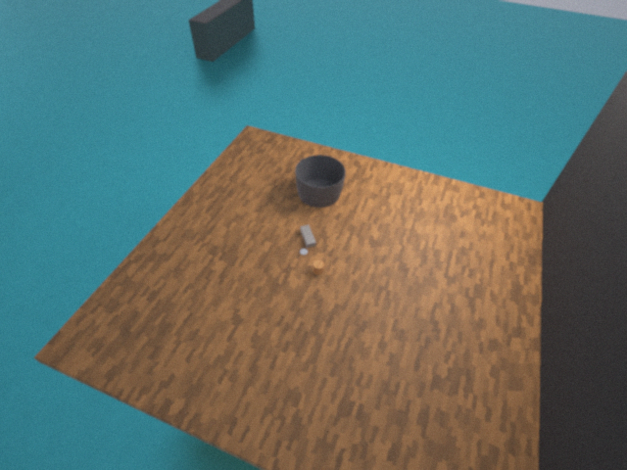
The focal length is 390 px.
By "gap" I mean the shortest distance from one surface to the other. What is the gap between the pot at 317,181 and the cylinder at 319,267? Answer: Approx. 21.9 cm.
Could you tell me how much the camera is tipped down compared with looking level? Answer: Approx. 49°.
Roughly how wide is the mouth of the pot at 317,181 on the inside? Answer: Approx. 15.2 cm.
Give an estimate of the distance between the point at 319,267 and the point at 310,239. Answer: Approx. 11.1 cm.
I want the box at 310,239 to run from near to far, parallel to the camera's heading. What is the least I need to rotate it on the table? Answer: Approx. 19°.
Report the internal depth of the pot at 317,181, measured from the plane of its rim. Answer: Approx. 9.1 cm.
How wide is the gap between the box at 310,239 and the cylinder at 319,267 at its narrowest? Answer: Approx. 6.7 cm.
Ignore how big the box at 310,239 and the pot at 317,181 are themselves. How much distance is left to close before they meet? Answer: Approx. 8.7 cm.
